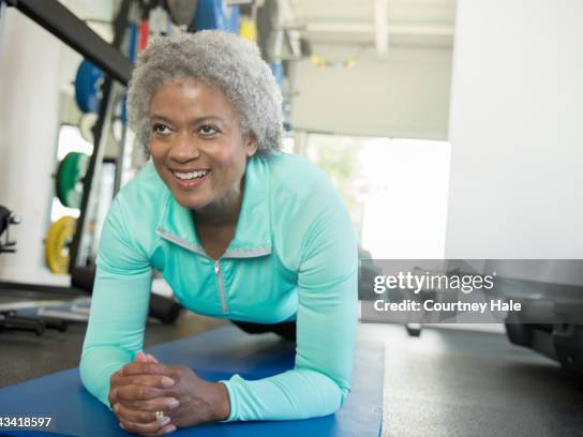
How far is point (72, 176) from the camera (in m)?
3.202
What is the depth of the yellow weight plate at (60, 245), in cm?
331.4
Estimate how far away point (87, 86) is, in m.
3.191
